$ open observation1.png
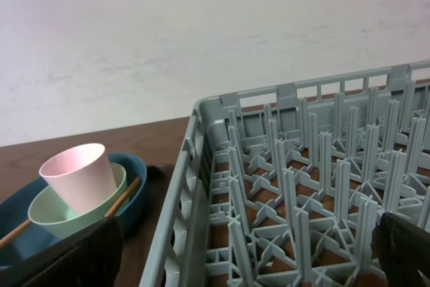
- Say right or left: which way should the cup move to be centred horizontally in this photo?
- Right
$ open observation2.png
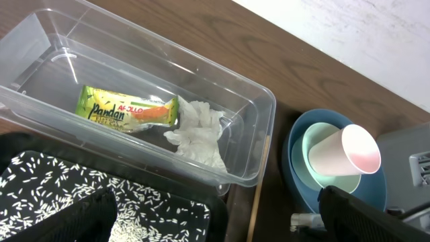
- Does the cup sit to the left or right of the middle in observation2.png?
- Right
